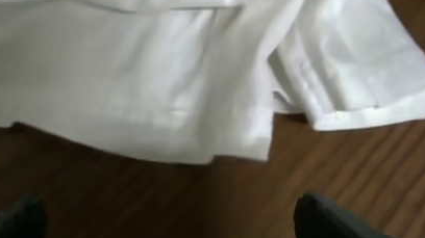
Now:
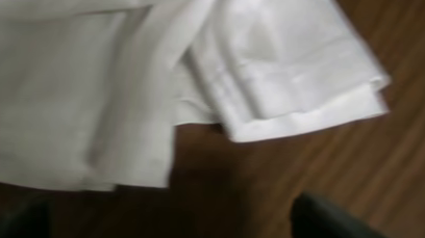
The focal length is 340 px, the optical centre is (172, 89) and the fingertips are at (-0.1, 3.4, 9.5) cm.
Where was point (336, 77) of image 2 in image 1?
[405, 80]
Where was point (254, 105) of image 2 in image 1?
[337, 98]
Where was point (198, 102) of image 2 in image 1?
[284, 94]
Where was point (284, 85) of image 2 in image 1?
[364, 83]
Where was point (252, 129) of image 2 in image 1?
[331, 119]
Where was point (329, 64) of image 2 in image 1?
[399, 69]
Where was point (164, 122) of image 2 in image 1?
[266, 105]
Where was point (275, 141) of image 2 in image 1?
[343, 133]
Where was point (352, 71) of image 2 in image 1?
[418, 76]
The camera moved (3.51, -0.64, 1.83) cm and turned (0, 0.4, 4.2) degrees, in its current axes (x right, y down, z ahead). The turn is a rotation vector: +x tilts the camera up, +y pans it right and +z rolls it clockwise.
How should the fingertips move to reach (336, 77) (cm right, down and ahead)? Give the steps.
Same point in image 1: (405, 80)
Lens distortion: small
With the camera's turn undone = (405, 80) rotated by (0, -0.4, -4.2) degrees = (400, 63)
Disparity in x = 400 - 336 = 64 px
Pixels from centre = 400 - 172 = 228 px
Depth = (focal length × move right - pixels from centre × move ahead) / disparity = (340 × 3.51 - 228 × 1.83) / 64 = (1193.4 - 417.24) / 64 = 776.16 / 64 = 12.1 cm
Right of the camera = (x - centre x) × depth / focal length = (336 - 172) × 12.1 / 340 = 5.8 cm
Down from the camera = (y - centre y) × depth / focal length = (77 - 89) × 12.1 / 340 = -0.4 cm
Offset = (right, down, depth) - fingertips = (5.8, -0.4, 12.1) - (-0.1, 3.4, 9.5) = (5.9, -3.8, 2.6) cm
Between the fingers? no
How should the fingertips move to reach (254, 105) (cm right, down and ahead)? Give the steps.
Same point in image 1: (337, 98)
Lens distortion: small
With the camera's turn undone = (337, 98) rotated by (0, -0.4, -4.2) degrees = (334, 86)
Disparity in x = 334 - 254 = 80 px
Pixels from centre = 334 - 172 = 162 px
Depth = (focal length × move right - pixels from centre × move ahead) / disparity = (340 × 3.51 - 162 × 1.83) / 80 = (1193.4 - 296.46) / 80 = 896.94 / 80 = 11.2 cm
Right of the camera = (x - centre x) × depth / focal length = (254 - 172) × 11.2 / 340 = 2.7 cm
Down from the camera = (y - centre y) × depth / focal length = (105 - 89) × 11.2 / 340 = 0.5 cm
Offset = (right, down, depth) - fingertips = (2.7, 0.5, 11.2) - (-0.1, 3.4, 9.5) = (2.8, -2.9, 1.7) cm
Between the fingers? no
